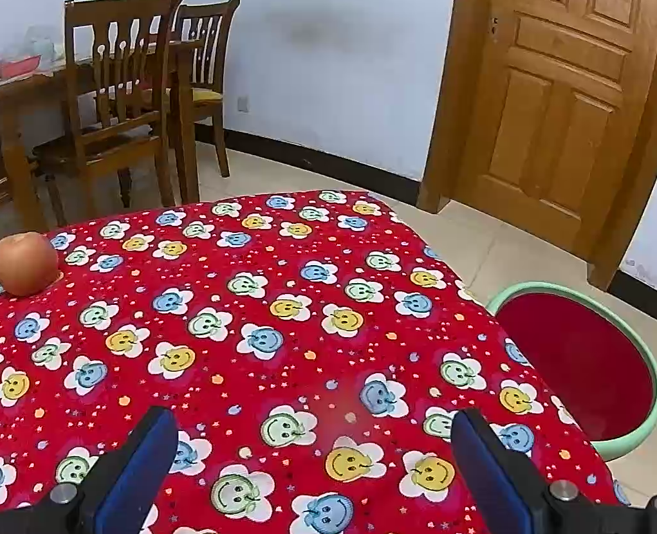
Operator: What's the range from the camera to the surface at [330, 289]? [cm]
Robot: ~37.2 cm
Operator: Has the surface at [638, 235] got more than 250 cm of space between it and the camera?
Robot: No
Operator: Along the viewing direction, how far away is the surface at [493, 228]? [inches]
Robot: ~69.4 in
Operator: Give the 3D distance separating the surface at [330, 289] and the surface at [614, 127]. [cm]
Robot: ~168.4 cm
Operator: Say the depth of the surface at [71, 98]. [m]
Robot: ~0.886 m
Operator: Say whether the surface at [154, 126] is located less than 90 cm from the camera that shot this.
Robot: No
